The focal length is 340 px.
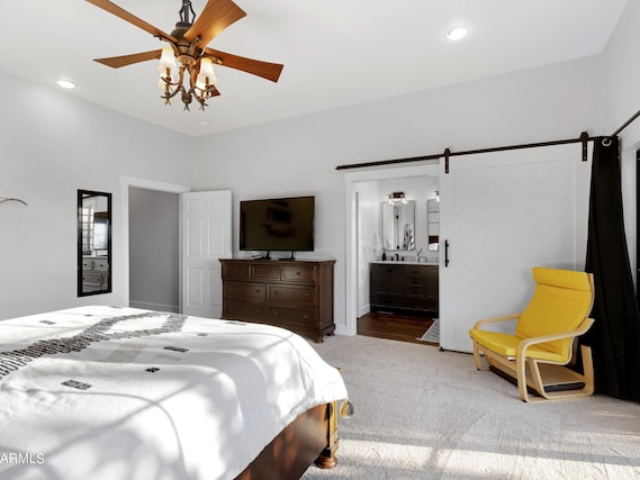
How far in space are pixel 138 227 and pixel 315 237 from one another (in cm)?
349

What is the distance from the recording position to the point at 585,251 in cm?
307

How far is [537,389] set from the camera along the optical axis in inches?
98.8

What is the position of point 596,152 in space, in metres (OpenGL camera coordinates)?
(2.27, 0.72, -2.76)

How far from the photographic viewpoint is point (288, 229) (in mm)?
4495

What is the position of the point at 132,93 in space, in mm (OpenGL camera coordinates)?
(-2124, 1656, -3902)

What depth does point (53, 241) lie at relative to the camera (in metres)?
3.76

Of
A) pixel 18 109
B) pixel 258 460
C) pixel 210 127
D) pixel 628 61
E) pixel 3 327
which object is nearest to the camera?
pixel 258 460

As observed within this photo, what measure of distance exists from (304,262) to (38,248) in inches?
110

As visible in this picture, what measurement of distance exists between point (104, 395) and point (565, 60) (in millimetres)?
4232

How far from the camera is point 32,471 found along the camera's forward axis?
74 centimetres

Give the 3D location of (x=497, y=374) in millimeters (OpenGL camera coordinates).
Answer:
(1558, -1181, -2969)

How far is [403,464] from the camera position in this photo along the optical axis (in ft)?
5.87

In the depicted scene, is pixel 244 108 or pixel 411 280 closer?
pixel 244 108

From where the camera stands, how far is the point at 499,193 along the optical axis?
341cm

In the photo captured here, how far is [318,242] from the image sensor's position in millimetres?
4489

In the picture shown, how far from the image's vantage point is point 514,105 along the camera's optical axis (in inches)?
134

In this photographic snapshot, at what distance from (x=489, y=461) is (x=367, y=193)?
4.39 metres

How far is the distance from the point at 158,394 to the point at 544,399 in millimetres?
2662

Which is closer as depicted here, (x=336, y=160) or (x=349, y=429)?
(x=349, y=429)

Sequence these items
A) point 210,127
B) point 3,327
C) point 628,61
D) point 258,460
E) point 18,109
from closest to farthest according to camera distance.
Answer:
point 258,460, point 3,327, point 628,61, point 18,109, point 210,127

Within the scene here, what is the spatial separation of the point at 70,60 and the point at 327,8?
246 centimetres

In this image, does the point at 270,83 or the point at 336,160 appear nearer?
the point at 270,83
